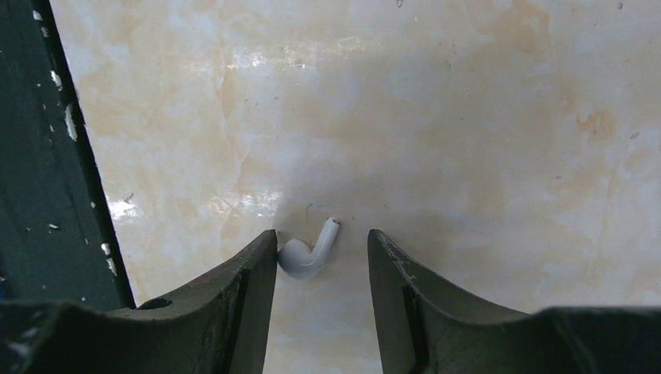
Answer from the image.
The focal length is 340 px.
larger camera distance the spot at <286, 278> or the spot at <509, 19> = the spot at <286, 278>
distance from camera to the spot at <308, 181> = 147 millimeters
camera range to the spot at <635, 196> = 138 millimeters
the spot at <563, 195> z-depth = 140 millimeters
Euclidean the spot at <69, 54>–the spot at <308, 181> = 110 millimeters
